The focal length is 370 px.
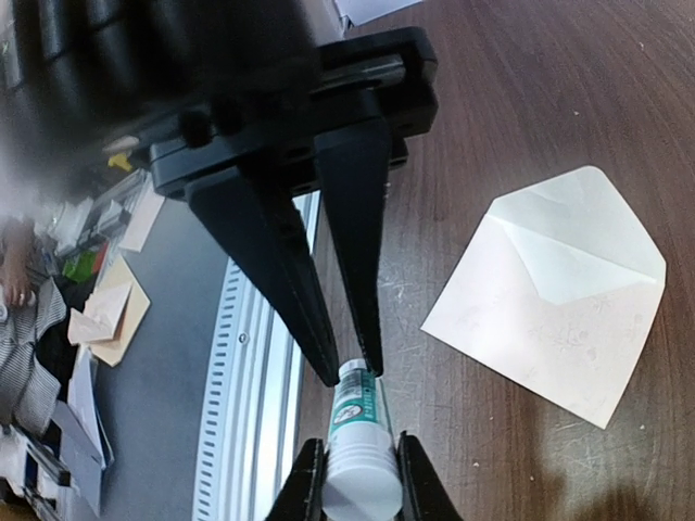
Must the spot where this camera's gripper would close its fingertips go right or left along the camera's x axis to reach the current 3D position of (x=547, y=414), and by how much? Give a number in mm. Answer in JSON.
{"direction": "right", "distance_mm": 131}

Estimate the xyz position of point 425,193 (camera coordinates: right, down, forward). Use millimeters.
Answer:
(69, -61, 342)

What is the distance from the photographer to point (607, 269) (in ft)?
0.750

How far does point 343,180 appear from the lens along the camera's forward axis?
0.318 ft

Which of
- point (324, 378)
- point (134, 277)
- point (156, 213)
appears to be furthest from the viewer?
point (156, 213)

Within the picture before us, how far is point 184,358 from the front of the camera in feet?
1.336

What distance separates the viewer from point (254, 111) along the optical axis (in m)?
0.094

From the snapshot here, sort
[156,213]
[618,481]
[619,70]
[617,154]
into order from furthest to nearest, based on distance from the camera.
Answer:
[156,213]
[619,70]
[617,154]
[618,481]

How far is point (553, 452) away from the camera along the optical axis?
0.198m

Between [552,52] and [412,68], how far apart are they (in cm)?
36.9

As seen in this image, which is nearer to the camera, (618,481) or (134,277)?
(618,481)

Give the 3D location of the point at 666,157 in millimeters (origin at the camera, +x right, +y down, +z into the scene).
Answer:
(273, -87, 231)

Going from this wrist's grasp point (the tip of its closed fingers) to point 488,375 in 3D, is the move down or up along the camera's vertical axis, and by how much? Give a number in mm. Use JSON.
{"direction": "down", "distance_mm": 30}

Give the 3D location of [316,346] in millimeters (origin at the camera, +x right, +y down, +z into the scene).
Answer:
(-11, 28, 113)

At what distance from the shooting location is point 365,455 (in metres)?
0.074

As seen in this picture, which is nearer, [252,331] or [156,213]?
[252,331]

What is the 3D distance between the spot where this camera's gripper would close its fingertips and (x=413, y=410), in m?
0.184

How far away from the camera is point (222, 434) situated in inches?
13.04

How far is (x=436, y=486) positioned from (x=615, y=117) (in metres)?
0.358

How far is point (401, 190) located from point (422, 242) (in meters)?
0.066

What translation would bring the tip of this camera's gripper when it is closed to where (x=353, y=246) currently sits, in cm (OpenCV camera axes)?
(-0.1, -5.8, 1.1)

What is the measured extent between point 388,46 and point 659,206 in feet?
0.886

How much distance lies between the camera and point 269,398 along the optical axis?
1.066 feet

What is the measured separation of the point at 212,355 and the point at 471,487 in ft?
0.985

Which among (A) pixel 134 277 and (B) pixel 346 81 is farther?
(A) pixel 134 277

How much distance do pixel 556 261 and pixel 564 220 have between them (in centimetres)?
3.2

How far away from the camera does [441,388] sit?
258mm
